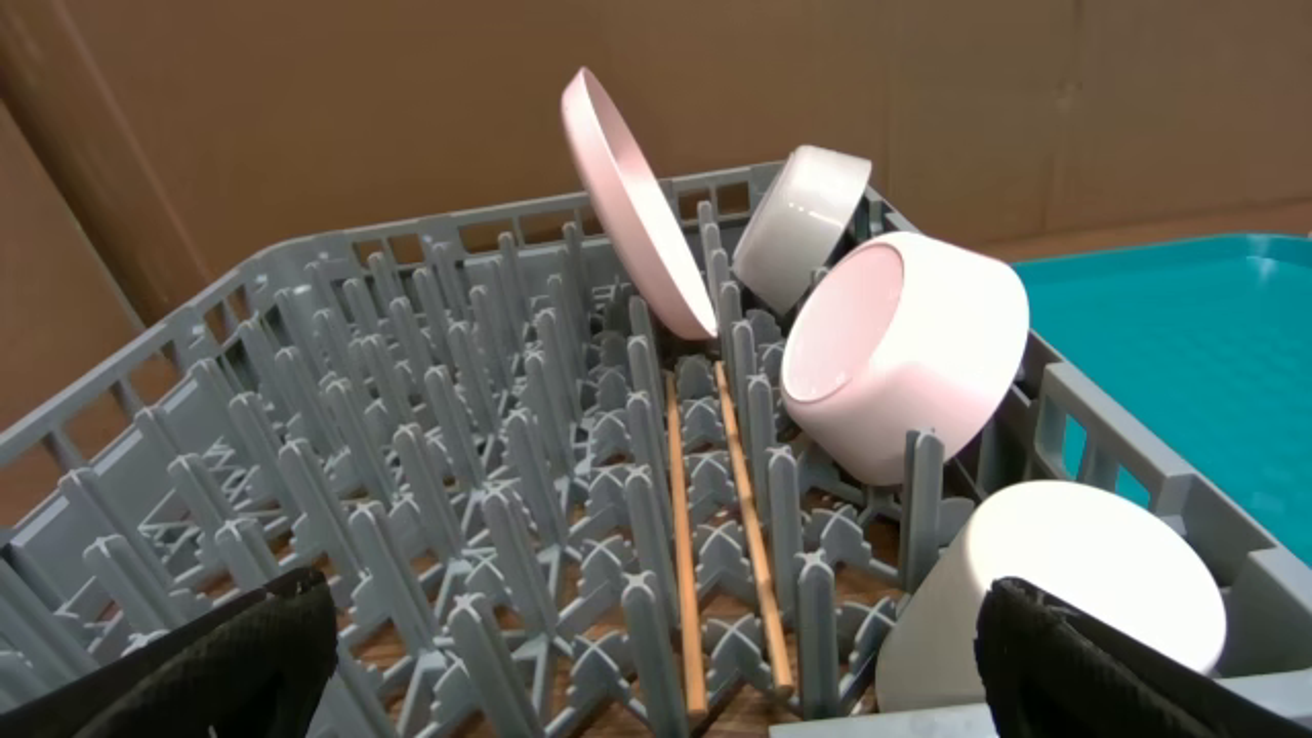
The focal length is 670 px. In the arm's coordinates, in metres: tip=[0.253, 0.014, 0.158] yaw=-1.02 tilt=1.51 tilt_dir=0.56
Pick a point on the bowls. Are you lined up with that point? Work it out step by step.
Bowls: pixel (900, 351)
Going straight down, the gripper lands: below the image
Error right in the image ≈ 0.087 m
Error up in the image ≈ 0.163 m
Image right, in the arm's axes = (cos(yaw), sin(yaw)) = (cos(-1.02), sin(-1.02)) = (0.523, -0.852)
Image up, in the arm's axes = (-sin(yaw), cos(yaw)) = (0.852, 0.523)
Move = error right × image right + error up × image up = 0.087 × (0.523, -0.852) + 0.163 × (0.852, 0.523) = (0.184, 0.011) m
Goal = tip + move = (0.253, 0.014) + (0.184, 0.011) = (0.437, 0.025) m
Distance to move = √(0.184² + 0.011²) = 0.184 m
Lined up (within 0.02 m)? 0.184 ≥ 0.02, so no
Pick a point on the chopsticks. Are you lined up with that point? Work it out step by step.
Chopsticks: pixel (749, 511)
Going straight down, the gripper lands: below the image
Error right in the image ≈ 0.024 m
Error up in the image ≈ 0.173 m
Image right, in the arm's axes = (cos(yaw), sin(yaw)) = (cos(-1.02), sin(-1.02)) = (0.523, -0.852)
Image up, in the arm's axes = (-sin(yaw), cos(yaw)) = (0.852, 0.523)
Move = error right × image right + error up × image up = 0.024 × (0.523, -0.852) + 0.173 × (0.852, 0.523) = (0.160, 0.070) m
Goal = tip + move = (0.253, 0.014) + (0.160, 0.070) = (0.413, 0.084) m
Distance to move = √(0.160² + 0.070²) = 0.175 m
Lined up (within 0.02 m)? 0.175 ≥ 0.02, so no
